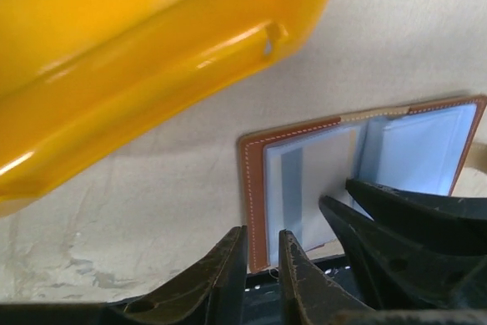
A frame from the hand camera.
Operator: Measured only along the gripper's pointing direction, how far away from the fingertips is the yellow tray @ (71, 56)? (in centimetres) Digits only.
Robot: 3.6
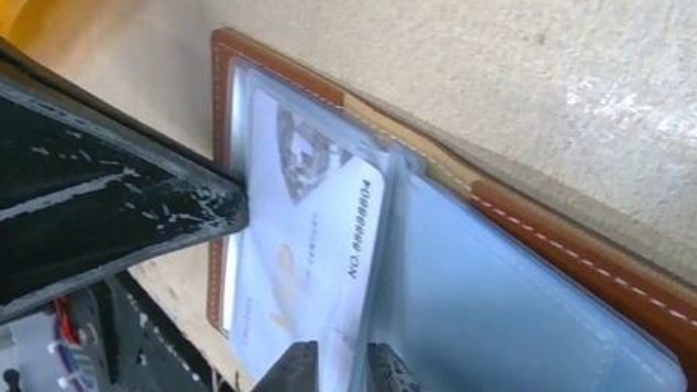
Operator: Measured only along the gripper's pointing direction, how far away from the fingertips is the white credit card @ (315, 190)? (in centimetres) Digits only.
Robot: 3.3
